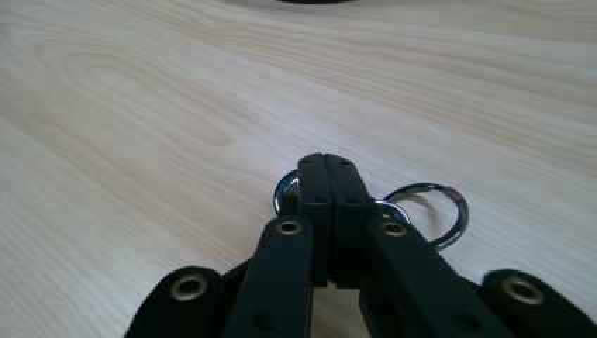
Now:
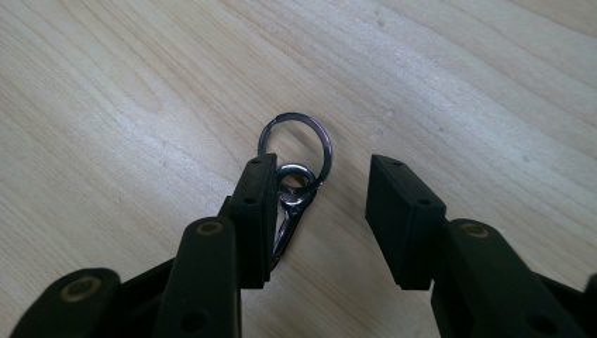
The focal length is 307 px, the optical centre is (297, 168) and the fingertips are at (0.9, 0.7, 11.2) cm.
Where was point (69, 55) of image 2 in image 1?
[147, 117]
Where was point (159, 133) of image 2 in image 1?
[230, 163]
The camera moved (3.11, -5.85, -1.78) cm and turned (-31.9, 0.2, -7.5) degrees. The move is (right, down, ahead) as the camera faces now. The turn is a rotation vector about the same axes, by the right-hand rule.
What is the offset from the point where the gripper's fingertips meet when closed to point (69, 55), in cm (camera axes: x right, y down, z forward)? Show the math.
Same point in image 1: (147, 117)
Lens distortion: small
Corrected for the turn = (147, 117) rotated by (31.9, -0.2, 7.5) degrees = (119, -132)
Disparity in y = -132 − 55 = -187 px
Pixels from centre = -132 − 168 = -300 px
Depth = (focal length × move down − pixels from centre × move ahead) / disparity = (307 × (-5.85) − (-300) × (-1.78)) / (-187) = (-1795.95 − 534) / (-187) = -2329.95 / (-187) = 12.5 cm
Right of the camera ≈ -9.4 cm
Down from the camera ≈ -4.7 cm
From the fingertips = (right, down, depth) − fingertips = (-9.4, -4.7, 12.5) − (0.9, 0.7, 11.2) = (-10.3, -5.4, 1.3) cm
Would closing now pinch that exact spot? no
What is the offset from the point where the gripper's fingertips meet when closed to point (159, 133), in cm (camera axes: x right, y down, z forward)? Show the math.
Same point in image 1: (230, 163)
Lens distortion: small
Corrected for the turn = (230, 163) rotated by (31.9, -0.2, 7.5) degrees = (230, -41)
Disparity in y = -41 − 133 = -174 px
Pixels from centre = -41 − 168 = -209 px
Depth = (focal length × move down − pixels from centre × move ahead) / disparity = (307 × (-5.85) − (-209) × (-1.78)) / (-174) = (-1795.95 − 372.02) / (-174) = -2167.97 / (-174) = 12.5 cm
Right of the camera = (x − centre x) × depth / focal length = (159 − 297) × 12.5 / 307 = -5.6 cm
Down from the camera = (y − centre y) × depth / focal length = (133 − 168) × 12.5 / 307 = -1.4 cm
From the fingertips = (right, down, depth) − fingertips = (-5.6, -1.4, 12.5) − (0.9, 0.7, 11.2) = (-6.5, -2.1, 1.3) cm
Would closing now pinch that exact spot? no
